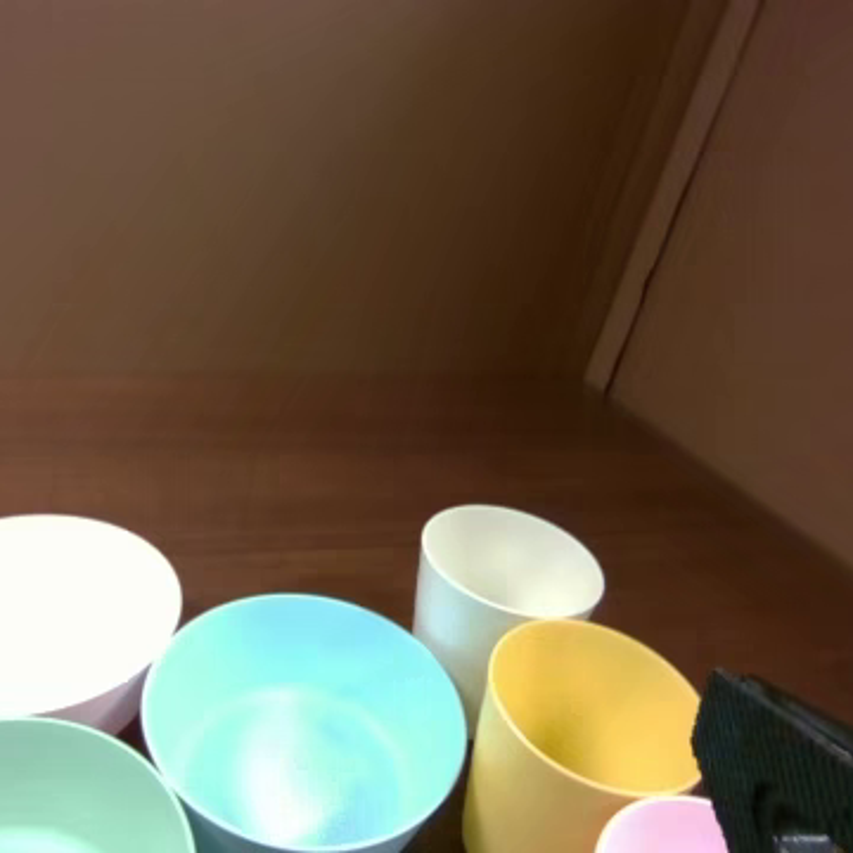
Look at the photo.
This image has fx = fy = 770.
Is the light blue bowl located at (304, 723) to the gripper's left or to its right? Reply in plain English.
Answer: In the photo, the light blue bowl located at (304, 723) is found to the left of the gripper.
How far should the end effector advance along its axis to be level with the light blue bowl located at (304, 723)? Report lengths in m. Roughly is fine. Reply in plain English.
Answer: The fingertips would draw even with the light blue bowl located at (304, 723) after a forward move of 0.18 m.
